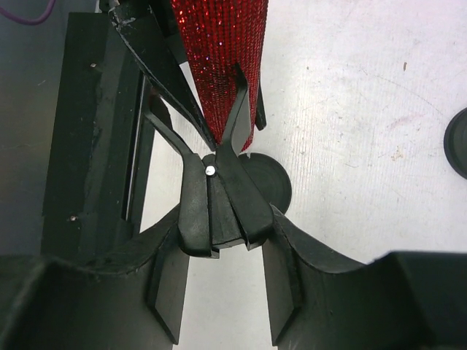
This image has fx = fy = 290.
remaining fingertip advance to the glittery red microphone	3 centimetres
